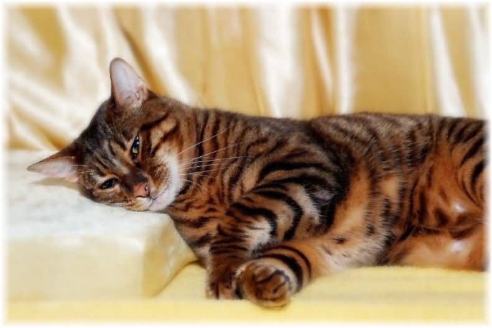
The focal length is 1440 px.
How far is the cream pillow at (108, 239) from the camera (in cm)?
153.5
